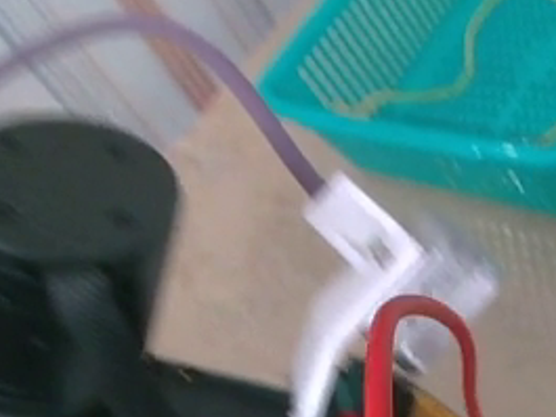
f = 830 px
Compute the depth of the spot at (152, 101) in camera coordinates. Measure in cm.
~84.4 centimetres
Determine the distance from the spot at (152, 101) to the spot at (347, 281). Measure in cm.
~61.6 centimetres
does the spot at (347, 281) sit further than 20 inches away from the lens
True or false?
false
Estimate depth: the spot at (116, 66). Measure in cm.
~80.7 centimetres
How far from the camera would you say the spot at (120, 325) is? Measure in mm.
~204 millimetres
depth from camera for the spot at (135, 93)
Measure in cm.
~82.8 centimetres
